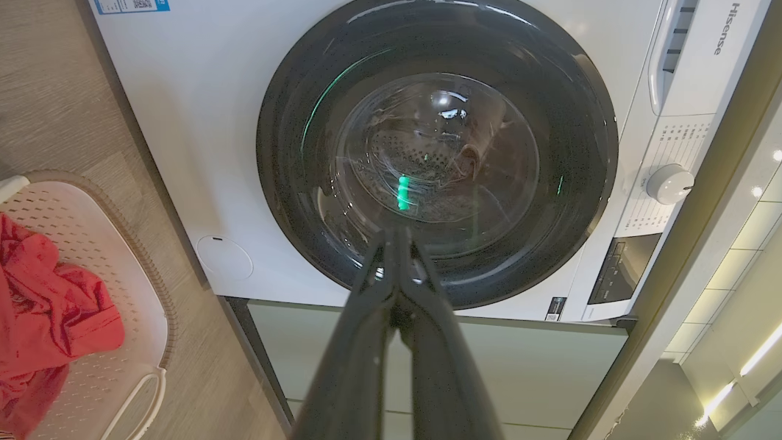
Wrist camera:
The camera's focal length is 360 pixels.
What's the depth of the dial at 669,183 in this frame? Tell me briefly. The dial at 669,183 appears at a camera distance of 457mm.
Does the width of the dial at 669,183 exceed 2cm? yes
